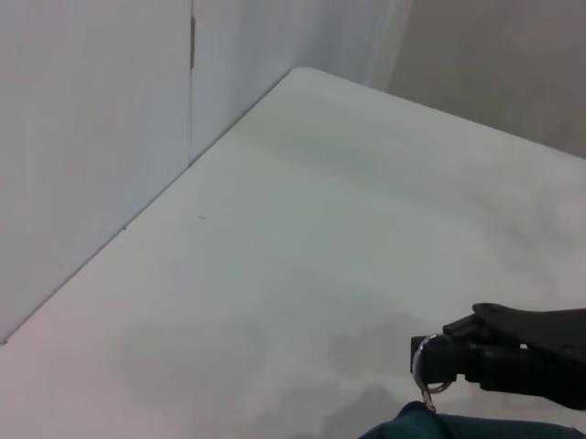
Query: Out of the spot at pixel column 20, row 134 and the spot at pixel column 423, row 64, which one is the farther away?
Result: The spot at pixel column 423, row 64.
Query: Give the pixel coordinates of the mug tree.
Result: I can't tell, because I don't see any mug tree.
Query: how about the pale wall seen at column 92, row 120, is it farther than 70 centimeters from the camera
True or false?
Result: False.
Query: The spot at pixel column 99, row 326 farther than the spot at pixel column 61, row 133 by? No need to be exact.
Result: About 5 centimeters.
